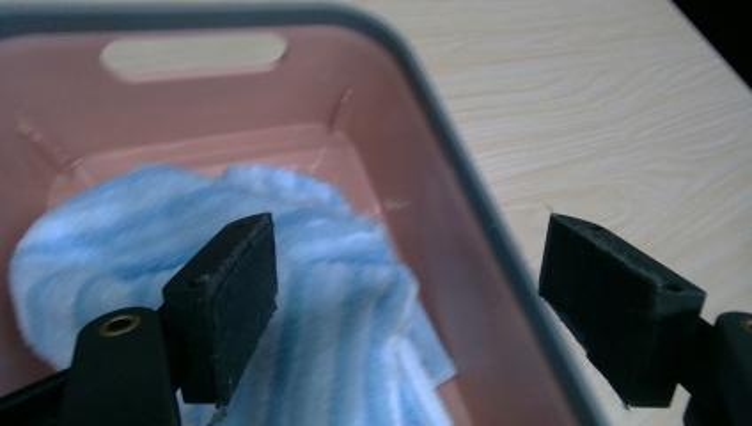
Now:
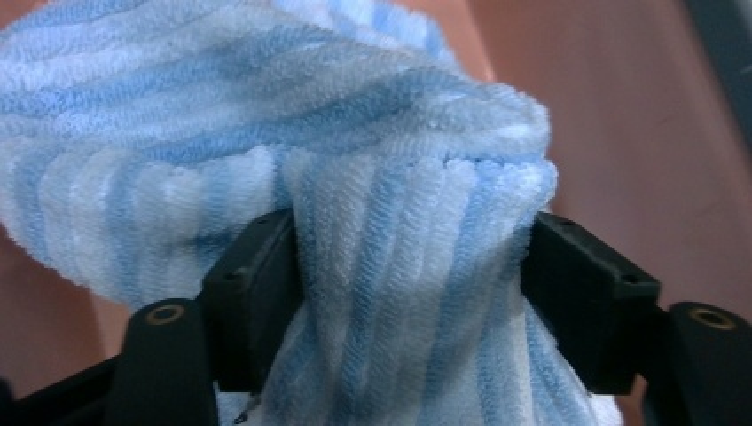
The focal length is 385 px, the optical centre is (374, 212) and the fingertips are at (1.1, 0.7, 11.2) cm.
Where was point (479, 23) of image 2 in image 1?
[369, 173]
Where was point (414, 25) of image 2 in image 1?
[321, 190]
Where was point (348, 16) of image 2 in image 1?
[276, 182]
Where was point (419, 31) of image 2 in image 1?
[325, 193]
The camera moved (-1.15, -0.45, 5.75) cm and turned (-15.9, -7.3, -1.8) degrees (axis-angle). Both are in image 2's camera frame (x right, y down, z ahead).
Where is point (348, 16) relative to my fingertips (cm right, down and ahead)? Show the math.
Same point in image 1: (276, 182)
Lens distortion: small
Without the rotation = (276, 182) rotated by (15.9, 7.3, 1.8) degrees = (325, 69)
Shift in y = 69 − 16 = 53 px
Pixels from centre = 69 − 212 = -143 px
Depth = (focal length × move down − pixels from centre × move ahead) ÷ shift = (385 × (-0.45) − (-143) × 5.75) ÷ 53 = (-173.25 − (-822.25)) ÷ 53 = 649 ÷ 53 = 12.2 cm
Right of the camera = (x − centre x) × depth ÷ focal length = (348 − 374) × 12.2 ÷ 385 = -0.8 cm
Down from the camera = (y − centre y) × depth ÷ focal length = (16 − 212) × 12.2 ÷ 385 = -6.2 cm
Offset = (right, down, depth) − fingertips = (-0.8, -6.2, 12.2) − (1.1, 0.7, 11.2) = (-1.9, -6.9, 1.0) cm
Between the fingers? no
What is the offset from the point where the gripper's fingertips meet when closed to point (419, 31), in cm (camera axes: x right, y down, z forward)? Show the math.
Same point in image 1: (325, 193)
Lens distortion: small
Without the rotation = (325, 193) rotated by (15.9, 7.3, 1.8) degrees = (376, 81)
Shift in y = 81 − 31 = 50 px
Pixels from centre = 81 − 212 = -131 px
Depth = (focal length × move down − pixels from centre × move ahead) ÷ shift = (385 × (-0.45) − (-131) × 5.75) ÷ 50 = (-173.25 − (-753.25)) ÷ 50 = 580 ÷ 50 = 11.6 cm
Right of the camera = (x − centre x) × depth ÷ focal length = (419 − 374) × 11.6 ÷ 385 = 1.4 cm
Down from the camera = (y − centre y) × depth ÷ focal length = (31 − 212) × 11.6 ÷ 385 = -5.5 cm
Offset = (right, down, depth) − fingertips = (1.4, -5.5, 11.6) − (1.1, 0.7, 11.2) = (0.3, -6.2, 0.4) cm
Between the fingers? no
